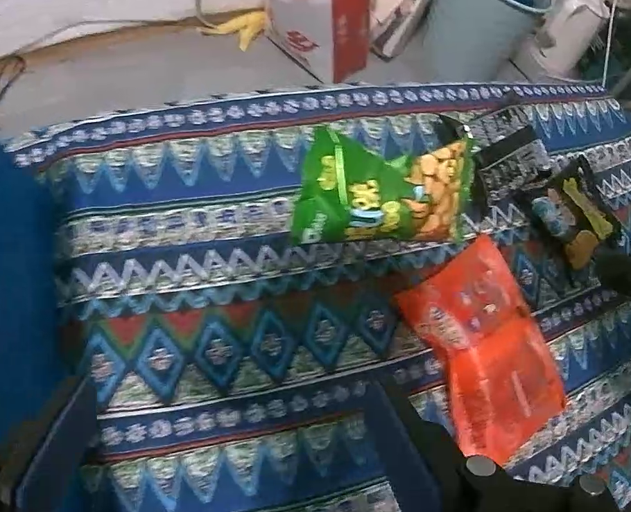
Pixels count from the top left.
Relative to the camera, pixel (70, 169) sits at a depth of 25.0 centimetres.
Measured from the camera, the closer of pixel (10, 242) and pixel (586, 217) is pixel (10, 242).
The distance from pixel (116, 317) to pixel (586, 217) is 37.3 centimetres.
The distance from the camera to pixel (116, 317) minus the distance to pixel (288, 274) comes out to -4.8 centimetres.
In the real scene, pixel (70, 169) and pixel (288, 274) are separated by 16.6 centimetres, point to point.
